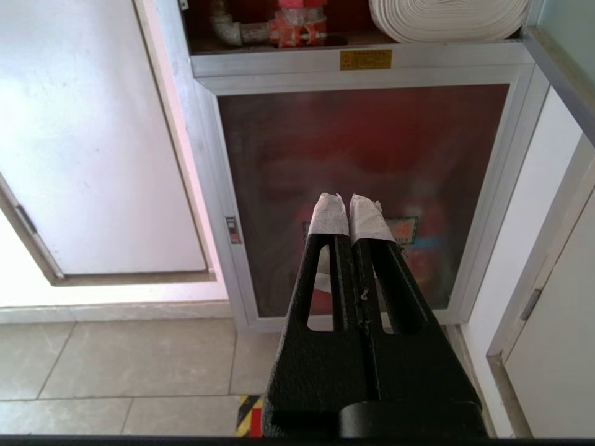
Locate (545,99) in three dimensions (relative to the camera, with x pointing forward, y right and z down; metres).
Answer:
(0.741, 0.471, -0.235)

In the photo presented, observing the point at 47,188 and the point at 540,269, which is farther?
the point at 47,188

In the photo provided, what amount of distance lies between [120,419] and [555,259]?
1.240 meters

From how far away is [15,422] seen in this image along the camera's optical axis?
4.034 ft

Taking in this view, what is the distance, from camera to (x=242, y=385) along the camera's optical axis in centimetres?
128.2

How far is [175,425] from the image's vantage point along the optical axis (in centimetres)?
118.2

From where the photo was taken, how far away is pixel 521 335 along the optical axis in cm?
92.8

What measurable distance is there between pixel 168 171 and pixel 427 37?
75.5cm

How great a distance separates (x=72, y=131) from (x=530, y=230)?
1131 mm

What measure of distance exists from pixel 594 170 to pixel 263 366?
107.0 centimetres

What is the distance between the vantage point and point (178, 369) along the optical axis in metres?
1.338

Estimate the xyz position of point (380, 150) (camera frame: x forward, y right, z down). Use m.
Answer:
(0.837, 0.175, -0.152)

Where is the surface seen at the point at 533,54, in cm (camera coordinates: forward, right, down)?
(62.7, 38.0, -27.2)

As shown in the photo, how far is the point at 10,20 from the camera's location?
90.0cm

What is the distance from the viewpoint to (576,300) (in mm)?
711

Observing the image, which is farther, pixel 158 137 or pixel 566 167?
pixel 158 137

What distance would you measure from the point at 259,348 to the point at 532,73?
3.674ft

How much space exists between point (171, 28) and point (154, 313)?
106.8 cm

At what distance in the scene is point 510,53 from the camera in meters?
0.701

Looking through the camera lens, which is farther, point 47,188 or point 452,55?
point 47,188

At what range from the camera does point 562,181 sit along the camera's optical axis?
694 millimetres
